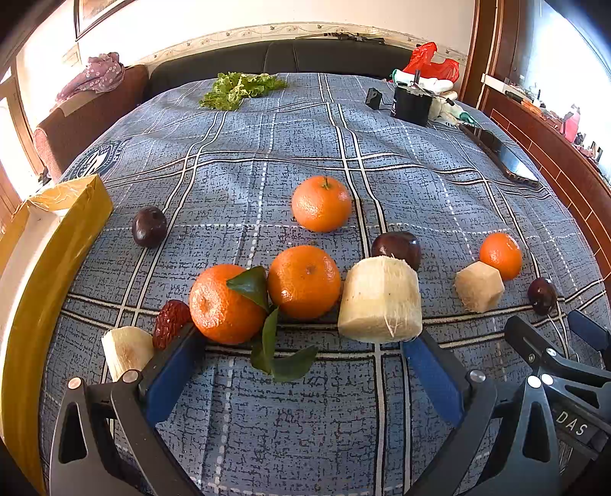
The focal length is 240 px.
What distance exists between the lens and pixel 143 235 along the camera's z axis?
130 mm

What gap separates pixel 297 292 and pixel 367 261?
1.34 inches

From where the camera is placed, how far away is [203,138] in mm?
232

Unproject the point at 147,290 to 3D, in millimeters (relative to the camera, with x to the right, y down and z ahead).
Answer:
(-98, 21, 122)

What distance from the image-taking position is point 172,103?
0.354 m

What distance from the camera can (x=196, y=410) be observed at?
84 millimetres

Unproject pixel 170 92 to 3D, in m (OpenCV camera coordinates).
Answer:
(-0.333, -0.409, 0.403)

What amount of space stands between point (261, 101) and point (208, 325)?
13.61 inches

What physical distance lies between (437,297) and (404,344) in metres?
0.040

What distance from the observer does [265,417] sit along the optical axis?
8.5cm

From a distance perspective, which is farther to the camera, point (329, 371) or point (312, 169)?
point (312, 169)

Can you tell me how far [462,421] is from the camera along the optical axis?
0.138ft

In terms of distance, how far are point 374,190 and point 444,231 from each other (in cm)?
6.4

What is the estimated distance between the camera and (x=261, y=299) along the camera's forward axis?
92mm

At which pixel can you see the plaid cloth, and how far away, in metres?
(267, 419), 0.085 metres

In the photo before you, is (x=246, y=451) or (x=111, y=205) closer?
(x=246, y=451)

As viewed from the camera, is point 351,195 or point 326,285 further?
point 351,195

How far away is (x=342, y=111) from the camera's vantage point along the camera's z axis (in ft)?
0.838
